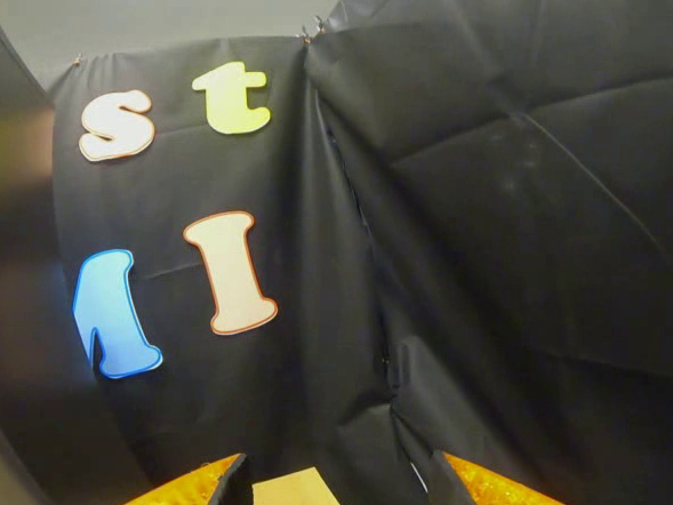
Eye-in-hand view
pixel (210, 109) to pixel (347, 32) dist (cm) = 42
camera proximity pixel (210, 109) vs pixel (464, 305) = pixel (464, 305)
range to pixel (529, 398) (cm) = 52
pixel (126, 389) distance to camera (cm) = 68
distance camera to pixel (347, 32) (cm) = 76
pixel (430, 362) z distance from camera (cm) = 84
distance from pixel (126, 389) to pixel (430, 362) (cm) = 74
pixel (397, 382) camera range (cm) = 90
